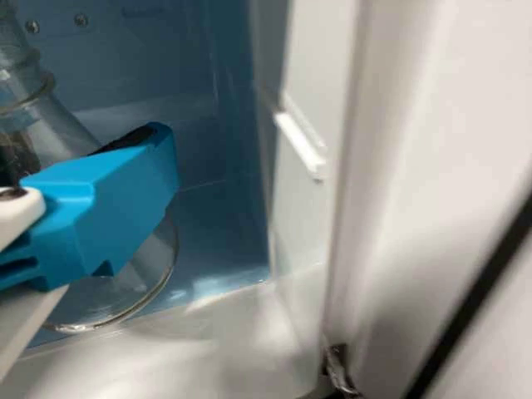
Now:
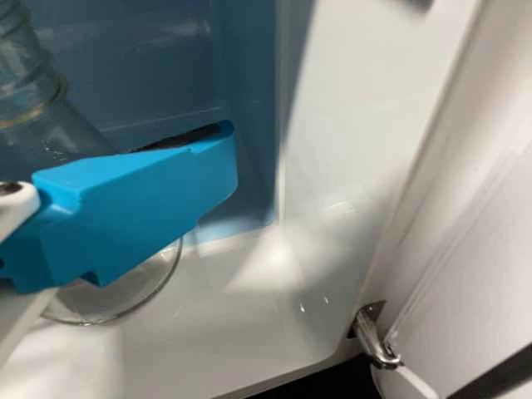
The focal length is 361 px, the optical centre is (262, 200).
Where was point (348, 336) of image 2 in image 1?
[323, 372]
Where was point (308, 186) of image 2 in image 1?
[287, 257]
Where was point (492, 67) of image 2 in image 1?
[362, 214]
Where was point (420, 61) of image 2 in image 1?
[326, 207]
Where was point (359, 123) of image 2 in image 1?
[308, 227]
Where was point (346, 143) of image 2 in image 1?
[303, 236]
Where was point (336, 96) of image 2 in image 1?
[295, 206]
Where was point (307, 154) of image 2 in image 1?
[284, 235]
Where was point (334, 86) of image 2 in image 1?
[293, 200]
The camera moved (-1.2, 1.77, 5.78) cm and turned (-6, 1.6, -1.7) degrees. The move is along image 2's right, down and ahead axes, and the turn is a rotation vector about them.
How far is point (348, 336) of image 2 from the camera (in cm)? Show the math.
In image 1: (323, 372)
Lens distortion: small
With the camera's turn undone = (323, 372) rotated by (6, -1.6, 1.7) degrees = (306, 329)
Disparity in x = 306 - 348 = -42 px
Pixels from centre = 306 - 262 = 44 px
Depth = (focal length * move right - pixels from centre * move ahead) / disparity = (361 * (-1.2) - 44 * 5.78) / (-42) = (-433.2 - 254.32) / (-42) = -687.52 / (-42) = 16.4 cm
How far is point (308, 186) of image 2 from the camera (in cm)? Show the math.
In image 1: (287, 257)
Lens distortion: small
With the camera's turn undone = (287, 257) rotated by (6, -1.6, 1.7) degrees = (276, 219)
Disparity in y = 219 - 186 = 33 px
Pixels from centre = 219 - 200 = 19 px
Depth = (focal length * move down - pixels from centre * move ahead) / disparity = (361 * 1.77 - 19 * 5.78) / 33 = (638.97 - 109.82) / 33 = 529.15 / 33 = 16.0 cm
